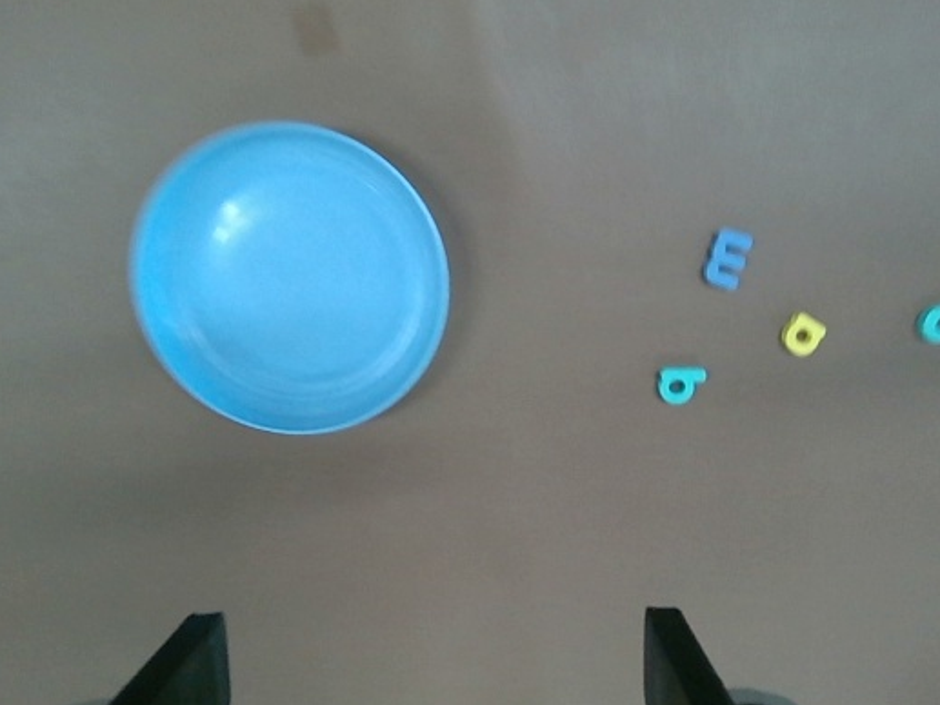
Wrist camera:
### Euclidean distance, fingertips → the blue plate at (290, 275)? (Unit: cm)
approx. 34.0 centimeters

